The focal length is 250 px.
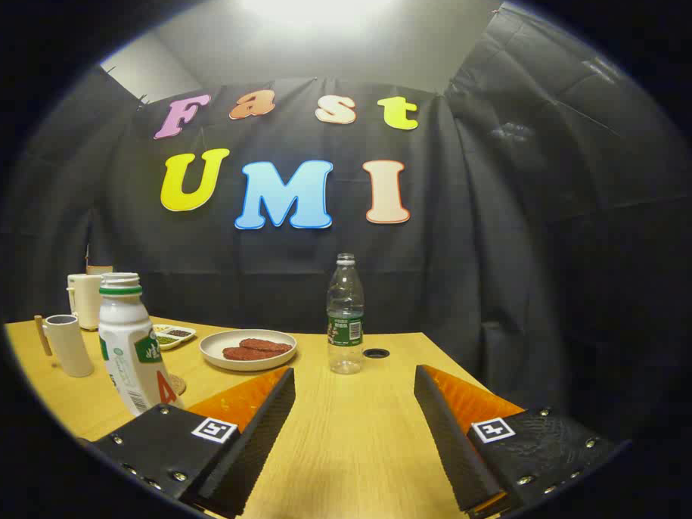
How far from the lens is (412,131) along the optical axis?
884 mm

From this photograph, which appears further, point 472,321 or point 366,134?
point 366,134

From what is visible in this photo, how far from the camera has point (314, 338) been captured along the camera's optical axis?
58.9 cm

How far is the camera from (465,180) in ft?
2.609

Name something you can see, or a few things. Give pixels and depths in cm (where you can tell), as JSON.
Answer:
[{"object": "pale cylindrical cup", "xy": [68, 345]}, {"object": "desk", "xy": [355, 444], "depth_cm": 17.7}, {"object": "round woven coaster", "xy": [176, 383], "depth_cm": 26.3}, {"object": "shallow round plate", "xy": [218, 344], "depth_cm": 45.8}, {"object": "clear ribbed water bottle", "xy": [345, 315]}, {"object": "white juice bottle", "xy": [131, 346]}]

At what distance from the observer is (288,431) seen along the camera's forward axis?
0.650 feet

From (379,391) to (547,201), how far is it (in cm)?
79.4

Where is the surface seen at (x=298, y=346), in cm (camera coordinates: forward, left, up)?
(52.0, 11.0, -22.3)

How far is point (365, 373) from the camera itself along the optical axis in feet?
1.214

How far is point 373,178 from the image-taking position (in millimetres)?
862

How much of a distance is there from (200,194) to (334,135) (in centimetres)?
61.4

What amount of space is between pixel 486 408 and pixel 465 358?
777 mm

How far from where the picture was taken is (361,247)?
0.839 metres

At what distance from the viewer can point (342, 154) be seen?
87.7 cm

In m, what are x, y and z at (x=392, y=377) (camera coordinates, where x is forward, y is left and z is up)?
(0.346, -0.072, -0.214)

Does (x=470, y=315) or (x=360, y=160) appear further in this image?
(x=360, y=160)

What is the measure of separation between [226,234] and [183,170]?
0.475m

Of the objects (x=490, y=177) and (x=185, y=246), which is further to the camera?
(x=185, y=246)
